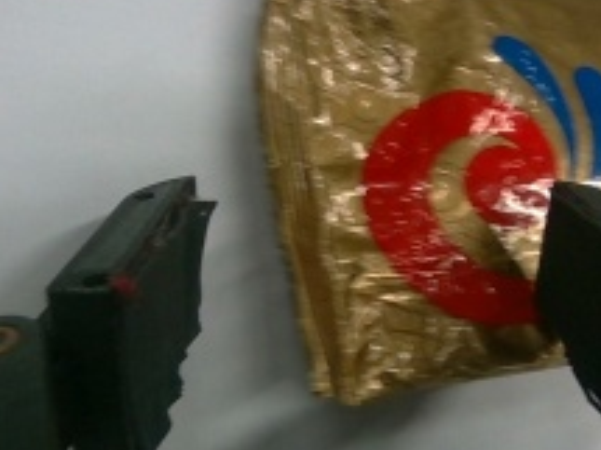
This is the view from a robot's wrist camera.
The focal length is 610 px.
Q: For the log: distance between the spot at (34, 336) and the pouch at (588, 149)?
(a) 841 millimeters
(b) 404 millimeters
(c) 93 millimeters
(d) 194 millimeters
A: c
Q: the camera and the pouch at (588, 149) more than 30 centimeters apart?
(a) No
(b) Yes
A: a
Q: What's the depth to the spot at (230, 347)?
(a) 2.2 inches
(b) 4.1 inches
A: b
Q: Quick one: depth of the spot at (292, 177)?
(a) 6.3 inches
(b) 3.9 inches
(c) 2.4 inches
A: b
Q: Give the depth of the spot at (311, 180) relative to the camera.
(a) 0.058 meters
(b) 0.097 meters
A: b
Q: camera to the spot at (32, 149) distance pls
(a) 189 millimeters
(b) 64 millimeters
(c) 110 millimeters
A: c
